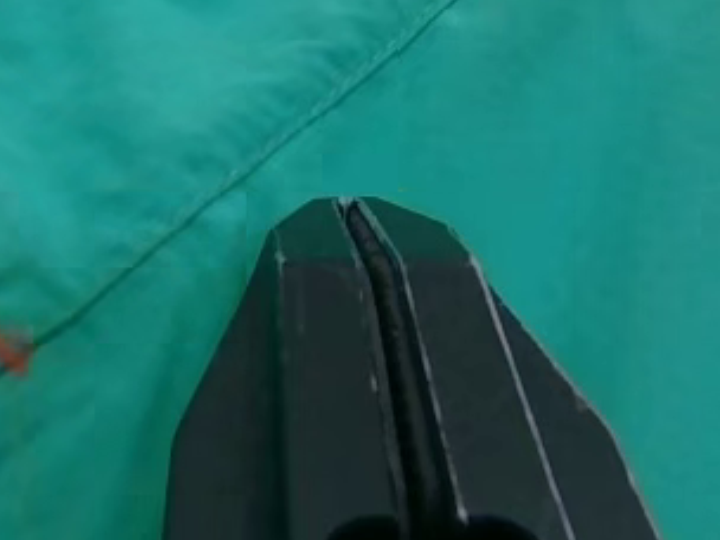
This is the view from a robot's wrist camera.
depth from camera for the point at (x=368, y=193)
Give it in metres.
It's 0.104 m away.
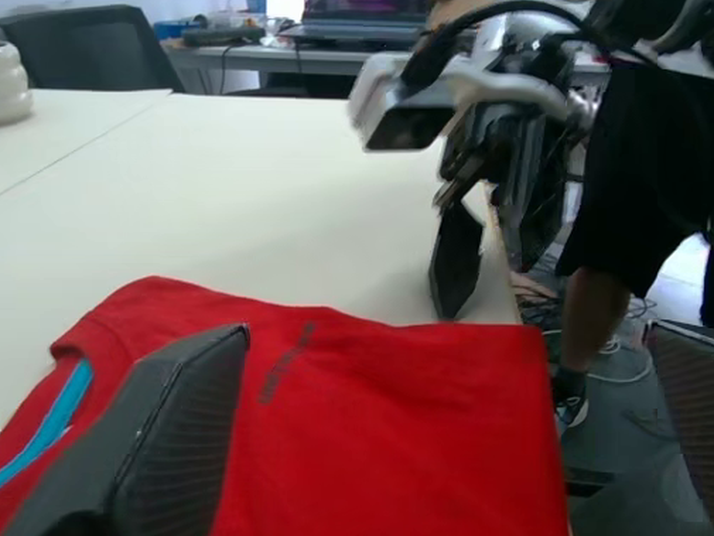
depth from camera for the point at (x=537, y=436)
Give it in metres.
It's 0.204 m away.
